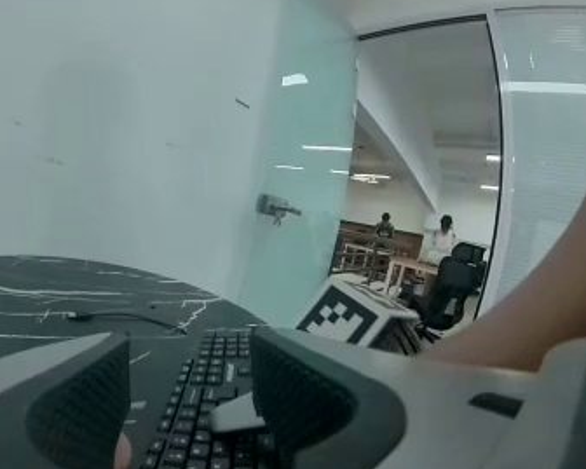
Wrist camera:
[INFO] the spot at pixel (271, 281) depth (from camera): 139.4 centimetres
[INFO] the spot at pixel (192, 89) depth value: 82.1 centimetres
[INFO] the spot at pixel (96, 166) depth from viewpoint: 60.7 centimetres
[INFO] camera proximity the spot at pixel (313, 95) vs the spot at pixel (255, 37): The spot at pixel (255, 37)
